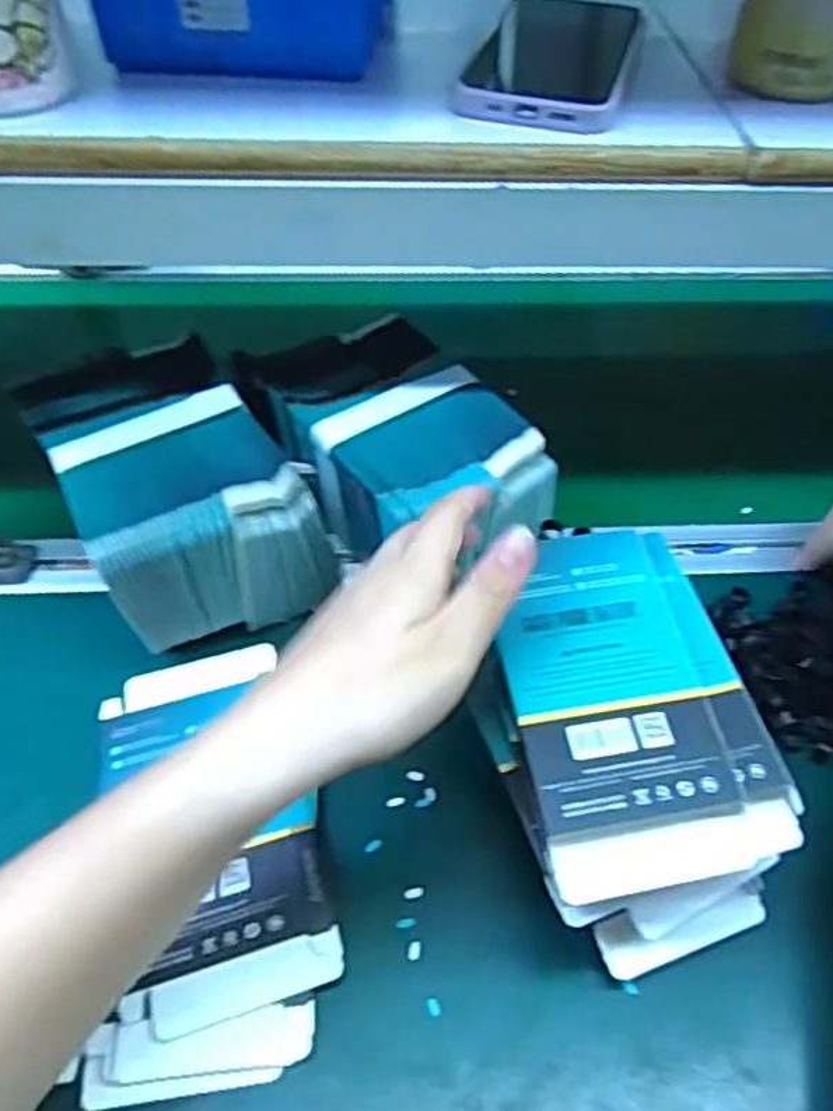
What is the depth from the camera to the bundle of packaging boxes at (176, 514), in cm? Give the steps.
Edge pixels: (119, 349), (249, 631)
Physical size across the view ≈ 17.1 cm
Apparent size = √((249 − 119)² + (631 − 349)²) = 311 px
Focal length ≈ 830 px
Distance = focal length × physical size / apparent size = 830 × 17.1 / 311 = 45.6 cm
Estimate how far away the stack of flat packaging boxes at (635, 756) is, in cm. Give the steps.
Edge pixels: (541, 543), (723, 941)
Physical size across the view ≈ 19.9 cm
Apparent size = √((723 − 541)² + (941 − 543)²) = 438 px
Distance = focal length × physical size / apparent size = 830 × 19.9 / 438 = 37.7 cm
